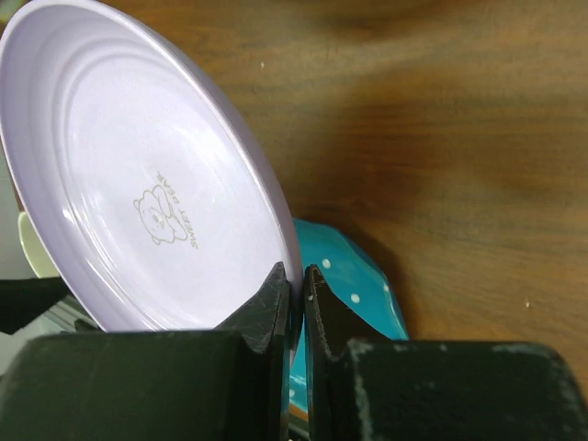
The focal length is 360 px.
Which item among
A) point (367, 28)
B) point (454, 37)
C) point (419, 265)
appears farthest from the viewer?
point (419, 265)

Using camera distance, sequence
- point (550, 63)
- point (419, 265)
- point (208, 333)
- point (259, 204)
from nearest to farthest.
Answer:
1. point (208, 333)
2. point (259, 204)
3. point (550, 63)
4. point (419, 265)

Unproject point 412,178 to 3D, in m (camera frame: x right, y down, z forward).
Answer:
(0.077, -0.033, 0.253)

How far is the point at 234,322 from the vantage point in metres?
0.085

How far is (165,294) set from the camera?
0.708ft

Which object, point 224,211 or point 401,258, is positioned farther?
point 401,258

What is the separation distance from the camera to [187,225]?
179 millimetres

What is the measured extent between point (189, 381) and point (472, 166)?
0.236 meters

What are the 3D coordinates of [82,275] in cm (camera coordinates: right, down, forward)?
(-14.3, 3.2, 23.3)

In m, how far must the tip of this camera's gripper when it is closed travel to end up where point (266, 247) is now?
0.016

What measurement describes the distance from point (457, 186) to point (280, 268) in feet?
0.515

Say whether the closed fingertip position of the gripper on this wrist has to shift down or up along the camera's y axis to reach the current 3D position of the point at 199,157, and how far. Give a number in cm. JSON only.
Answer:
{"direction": "up", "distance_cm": 4.7}

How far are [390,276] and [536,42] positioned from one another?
0.175m

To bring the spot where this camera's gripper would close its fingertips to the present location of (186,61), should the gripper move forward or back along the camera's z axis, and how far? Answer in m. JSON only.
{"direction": "back", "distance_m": 0.036}

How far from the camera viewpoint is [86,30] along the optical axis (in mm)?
144

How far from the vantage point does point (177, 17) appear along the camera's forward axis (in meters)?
0.328

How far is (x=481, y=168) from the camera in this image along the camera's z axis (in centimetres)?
22.6

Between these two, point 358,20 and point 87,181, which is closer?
point 87,181

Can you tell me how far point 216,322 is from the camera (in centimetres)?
19.7

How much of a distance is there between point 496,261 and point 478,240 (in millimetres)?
18

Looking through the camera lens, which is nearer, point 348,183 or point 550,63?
point 550,63

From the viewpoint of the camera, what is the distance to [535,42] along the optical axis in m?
0.194

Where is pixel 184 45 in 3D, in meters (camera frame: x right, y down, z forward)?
(-0.109, -0.168, 0.334)

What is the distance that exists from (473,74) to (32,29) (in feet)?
0.735

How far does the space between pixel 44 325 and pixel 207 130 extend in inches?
33.51

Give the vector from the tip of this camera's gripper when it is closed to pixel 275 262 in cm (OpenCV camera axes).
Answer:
(-1.0, -0.3, 0.3)

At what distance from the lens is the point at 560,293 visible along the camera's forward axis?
0.726 feet
